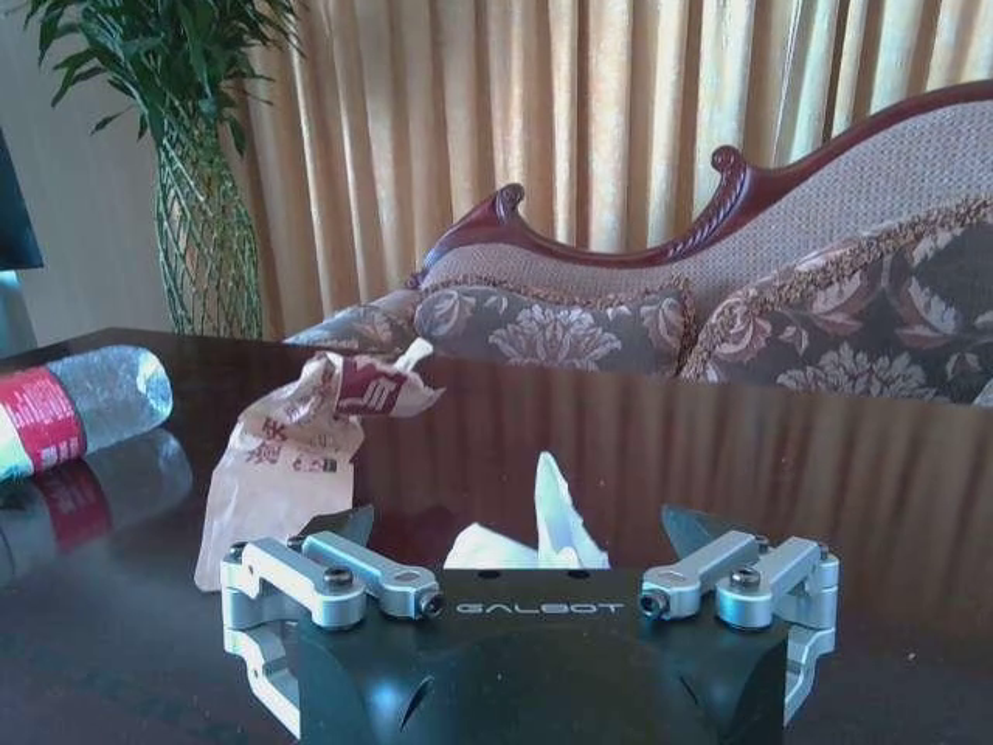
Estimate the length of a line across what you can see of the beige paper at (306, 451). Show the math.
Real size ≈ 13.2 cm
Edge pixels: (202, 532), (412, 369)
Size in pixels = √((412 − 202)² + (532 − 369)²) = 266 px
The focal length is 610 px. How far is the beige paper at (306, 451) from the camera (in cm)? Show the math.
Distance = focal length × real size / size in pixels = 610 × 13.2 / 266 = 30.3 cm
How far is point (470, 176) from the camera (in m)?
2.29
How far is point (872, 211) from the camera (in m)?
1.33
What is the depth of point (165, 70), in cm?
172.7
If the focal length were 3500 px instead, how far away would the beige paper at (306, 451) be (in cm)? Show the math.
Distance = focal length × real size / size in pixels = 3500 × 13.2 / 266 = 173.7 cm
